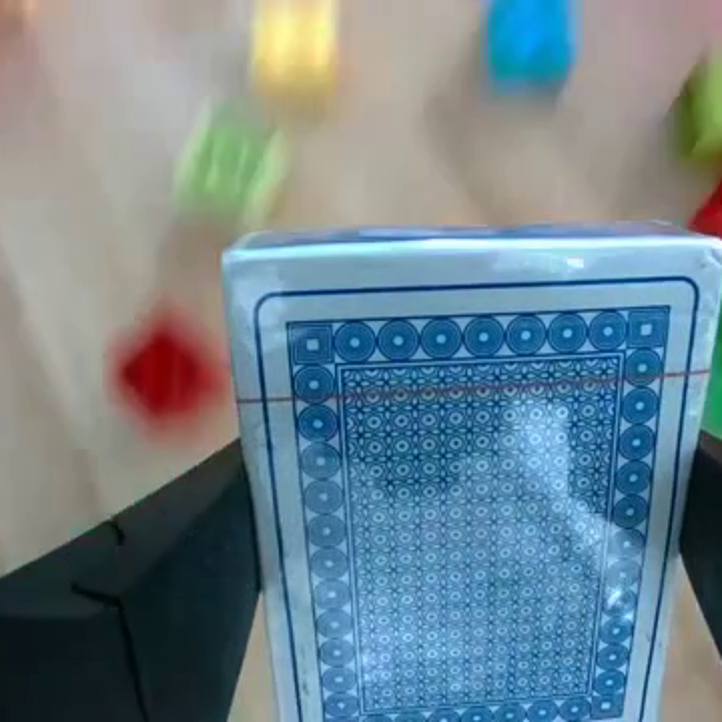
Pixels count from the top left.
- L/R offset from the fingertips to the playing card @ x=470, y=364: 4 mm left
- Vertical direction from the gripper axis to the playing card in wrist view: up
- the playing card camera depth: 86 mm
